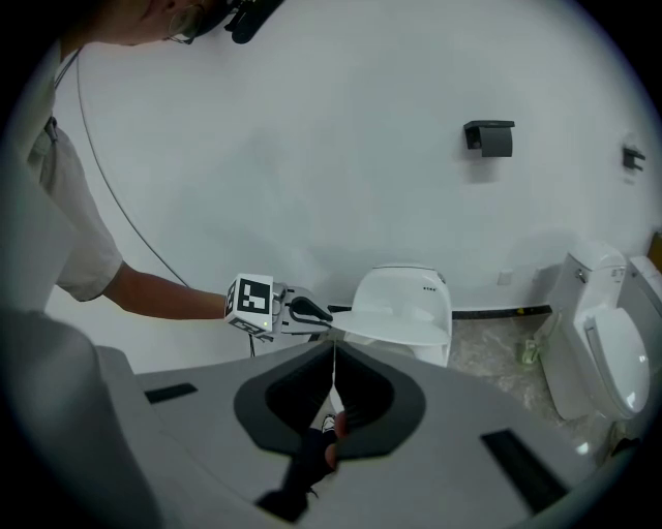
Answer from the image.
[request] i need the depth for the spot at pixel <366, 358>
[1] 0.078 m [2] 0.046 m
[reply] 1
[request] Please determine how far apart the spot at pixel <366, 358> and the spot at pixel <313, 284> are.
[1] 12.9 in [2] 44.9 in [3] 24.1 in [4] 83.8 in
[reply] 2
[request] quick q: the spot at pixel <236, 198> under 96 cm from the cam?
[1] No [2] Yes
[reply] 2
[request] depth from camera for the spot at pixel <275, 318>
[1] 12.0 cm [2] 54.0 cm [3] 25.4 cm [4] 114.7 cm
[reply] 3
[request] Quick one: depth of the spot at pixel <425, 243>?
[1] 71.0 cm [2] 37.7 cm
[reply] 1
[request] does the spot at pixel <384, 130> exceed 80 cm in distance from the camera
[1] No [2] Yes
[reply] 1
